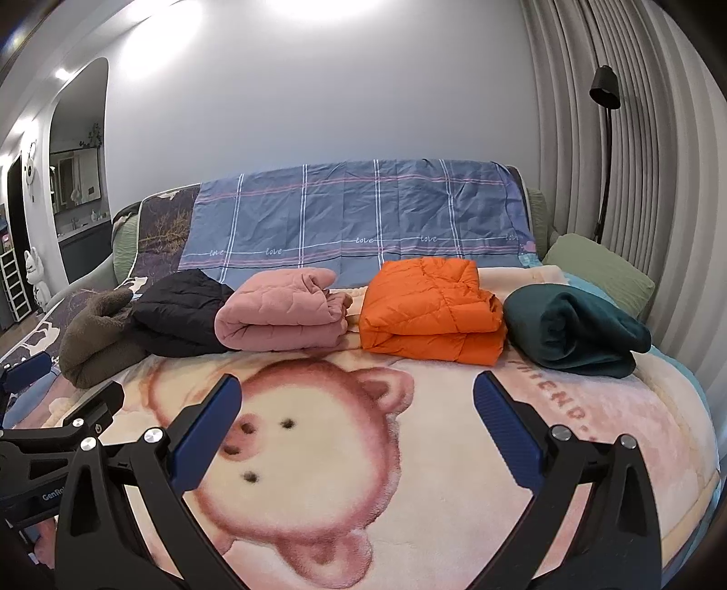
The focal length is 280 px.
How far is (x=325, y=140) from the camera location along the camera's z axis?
116.4 cm

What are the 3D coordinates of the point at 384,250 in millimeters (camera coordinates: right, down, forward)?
(89, -183, 1039)

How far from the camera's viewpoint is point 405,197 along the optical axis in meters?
1.091

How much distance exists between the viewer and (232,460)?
265 mm

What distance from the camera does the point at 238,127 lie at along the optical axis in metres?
1.131

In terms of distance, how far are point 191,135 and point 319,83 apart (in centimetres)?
73.3

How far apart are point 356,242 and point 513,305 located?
69.5 centimetres

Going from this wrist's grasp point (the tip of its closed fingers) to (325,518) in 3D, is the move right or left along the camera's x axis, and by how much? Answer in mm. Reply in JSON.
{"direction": "left", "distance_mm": 33}

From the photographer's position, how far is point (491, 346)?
1.300 feet

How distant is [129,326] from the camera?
1.334 ft

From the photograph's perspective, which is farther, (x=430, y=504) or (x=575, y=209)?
(x=575, y=209)

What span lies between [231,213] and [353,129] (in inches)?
26.71

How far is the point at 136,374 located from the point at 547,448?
0.626 meters

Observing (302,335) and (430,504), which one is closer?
(430,504)

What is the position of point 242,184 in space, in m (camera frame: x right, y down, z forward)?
(-0.534, -0.527, 1.135)

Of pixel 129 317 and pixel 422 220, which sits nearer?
pixel 129 317

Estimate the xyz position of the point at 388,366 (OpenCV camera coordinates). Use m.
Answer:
(0.042, 0.099, 0.406)

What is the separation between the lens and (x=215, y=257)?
1059 millimetres

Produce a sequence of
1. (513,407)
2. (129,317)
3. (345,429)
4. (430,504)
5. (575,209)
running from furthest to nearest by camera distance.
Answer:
(575,209) → (129,317) → (345,429) → (430,504) → (513,407)

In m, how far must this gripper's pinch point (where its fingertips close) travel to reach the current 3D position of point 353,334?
0.368

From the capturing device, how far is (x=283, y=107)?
110.4cm

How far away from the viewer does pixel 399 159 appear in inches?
43.86

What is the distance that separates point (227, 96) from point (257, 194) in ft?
2.114

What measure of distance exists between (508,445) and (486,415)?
23 mm

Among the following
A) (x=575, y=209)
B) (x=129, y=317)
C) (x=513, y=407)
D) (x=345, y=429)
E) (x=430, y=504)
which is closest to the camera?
(x=513, y=407)

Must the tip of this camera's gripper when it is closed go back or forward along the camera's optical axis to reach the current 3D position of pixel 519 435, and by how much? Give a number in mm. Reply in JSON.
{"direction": "back", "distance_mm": 57}

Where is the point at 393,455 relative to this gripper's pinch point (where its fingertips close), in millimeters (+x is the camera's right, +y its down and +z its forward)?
(34, 127, 134)
